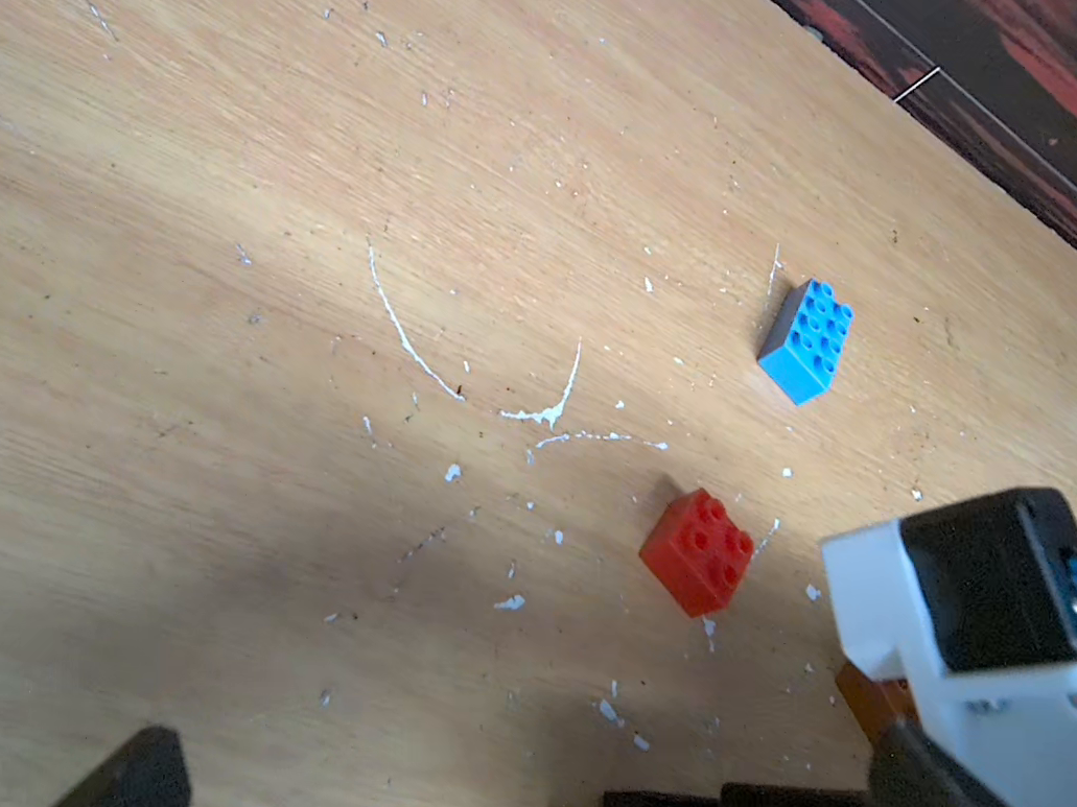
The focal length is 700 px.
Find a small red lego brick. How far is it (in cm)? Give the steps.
Location: (693, 550)
Edges: (663, 585), (734, 524)
Size in the image = sqrt((734 - 663)**2 + (585 - 524)**2) = 94 px
True size ~ 3.6 cm
Depth = focal length * true size / size in the image = 700 * 3.6 / 94 = 26.8 cm
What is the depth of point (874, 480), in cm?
37.3
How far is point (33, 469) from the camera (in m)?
0.185
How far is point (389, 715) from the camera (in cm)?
20.4
